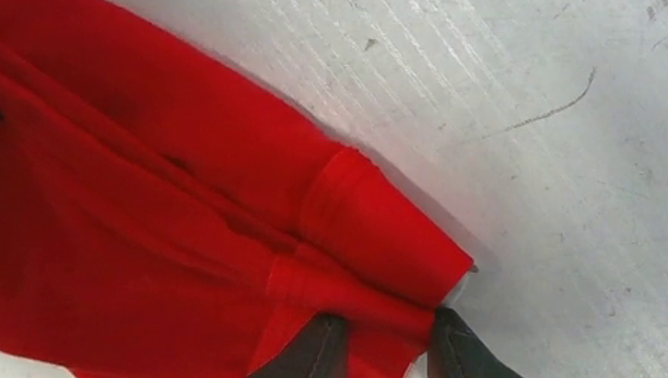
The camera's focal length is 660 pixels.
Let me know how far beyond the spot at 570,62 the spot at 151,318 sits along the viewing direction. 1.6 in
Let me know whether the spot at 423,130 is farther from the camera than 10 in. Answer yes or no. No
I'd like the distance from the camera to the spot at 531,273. 5.3 in
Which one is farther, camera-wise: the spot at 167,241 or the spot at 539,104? The spot at 167,241
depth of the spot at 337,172 5.3 in
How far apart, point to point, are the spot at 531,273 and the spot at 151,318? 3.5 in
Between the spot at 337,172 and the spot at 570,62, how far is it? 2.0 in
